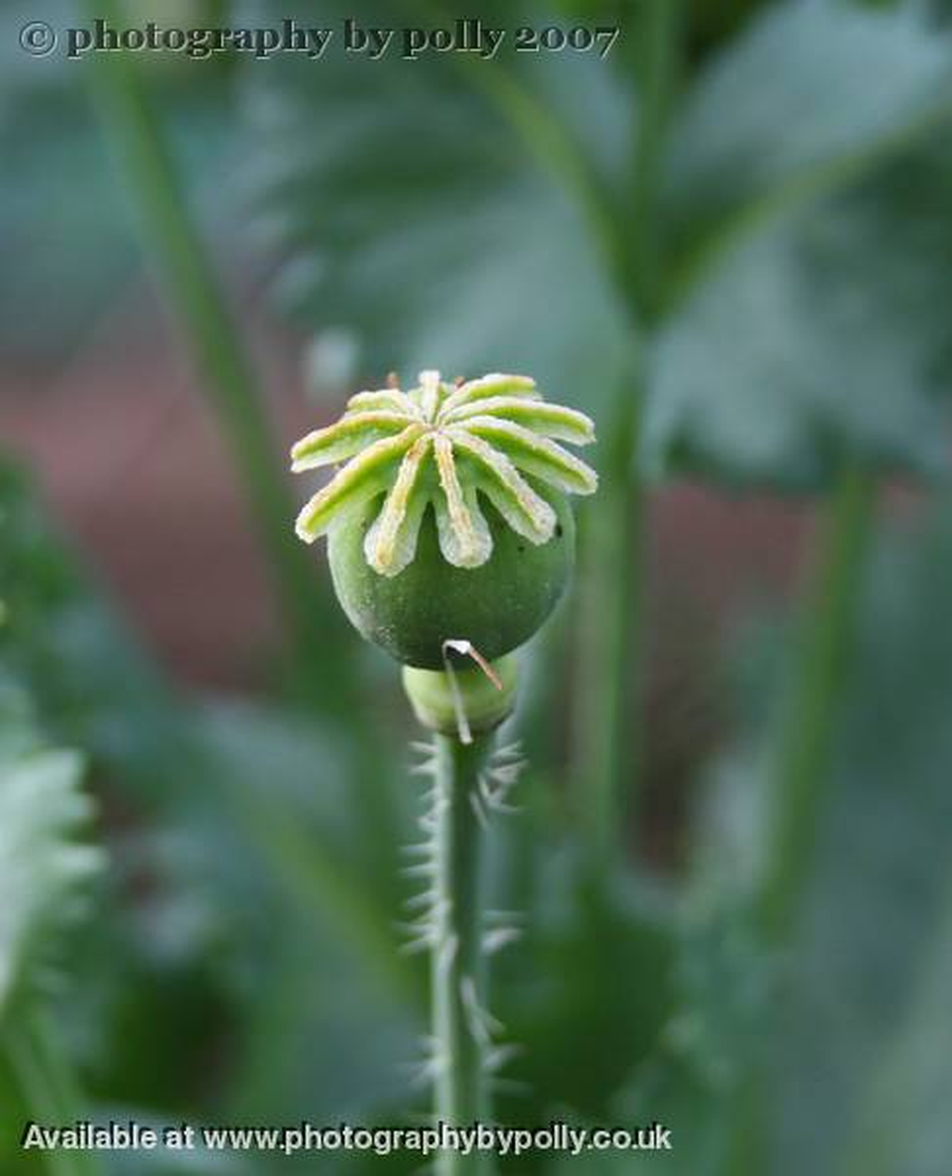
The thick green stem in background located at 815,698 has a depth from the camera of 426 mm.
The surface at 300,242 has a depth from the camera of 403 mm.
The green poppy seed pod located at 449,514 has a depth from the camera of 205 mm.
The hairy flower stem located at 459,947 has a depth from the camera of 235 mm.
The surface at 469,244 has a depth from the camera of 409 mm.
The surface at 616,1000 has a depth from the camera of 412 mm.
